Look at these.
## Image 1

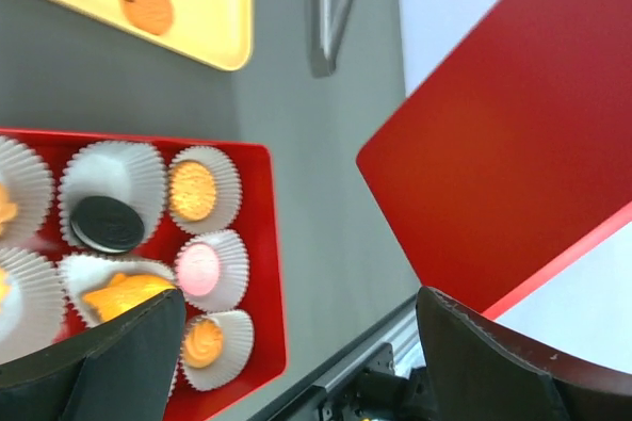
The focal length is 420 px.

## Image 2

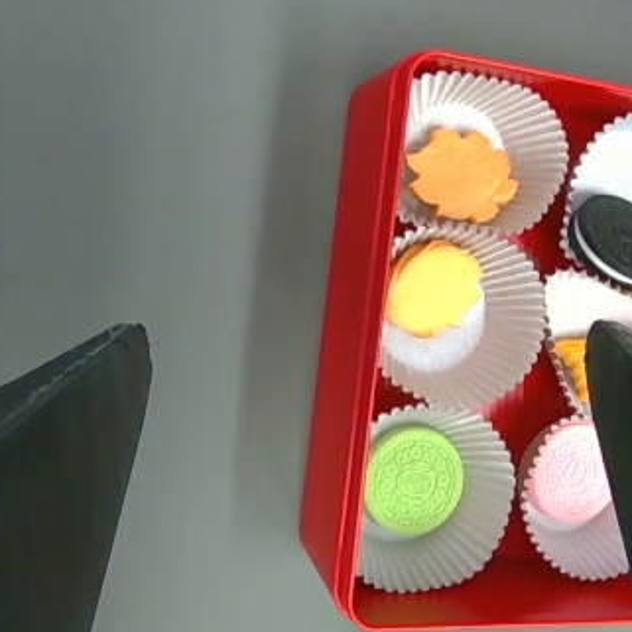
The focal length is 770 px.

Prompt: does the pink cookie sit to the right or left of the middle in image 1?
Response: left

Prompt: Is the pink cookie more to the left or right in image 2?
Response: right

